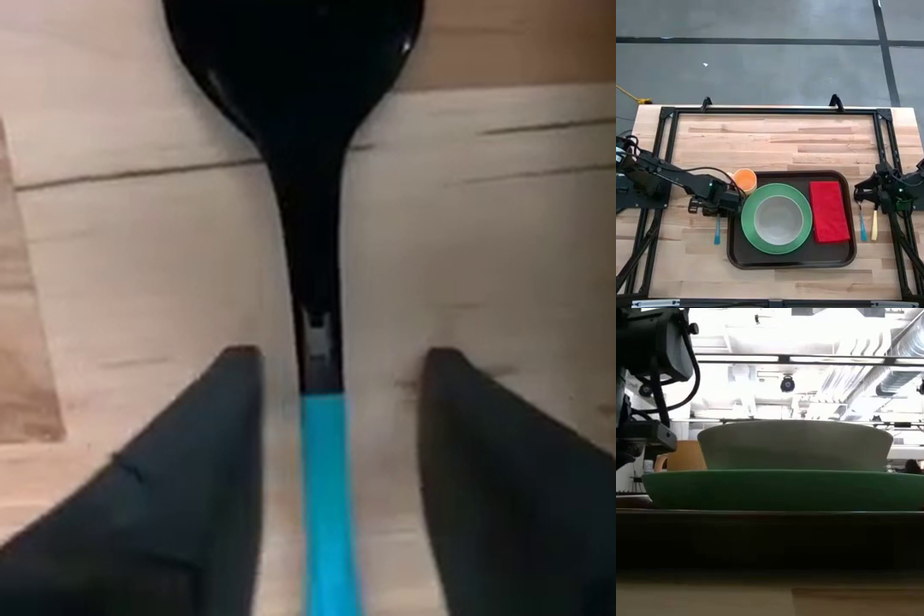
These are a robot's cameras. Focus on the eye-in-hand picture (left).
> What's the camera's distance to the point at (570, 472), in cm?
7.5
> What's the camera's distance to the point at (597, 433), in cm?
10.2
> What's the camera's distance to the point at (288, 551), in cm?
11.3
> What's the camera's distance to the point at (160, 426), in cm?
8.3
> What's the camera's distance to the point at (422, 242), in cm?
8.8
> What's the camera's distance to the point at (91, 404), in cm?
9.8
